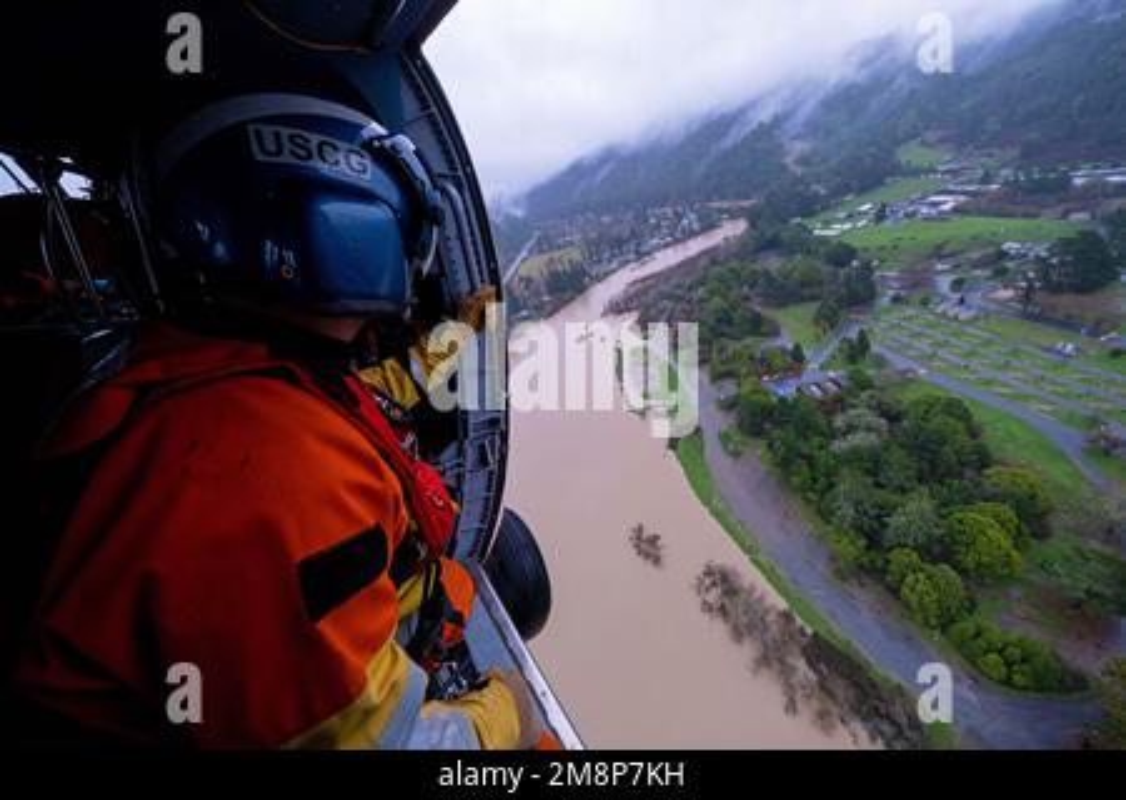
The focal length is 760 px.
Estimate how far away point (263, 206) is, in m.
0.759
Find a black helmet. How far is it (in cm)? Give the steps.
Location: (296, 206)
Endpoints: (158, 166), (436, 243)
Size in the image = sqrt((436 - 158)^2 + (243 - 166)^2) = 288 px
Actual size ≈ 29.0 cm
Depth = focal length * actual size / size in the image = 760 * 29.0 / 288 = 76.5 cm
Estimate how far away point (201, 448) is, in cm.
68.2
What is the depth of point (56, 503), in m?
0.710
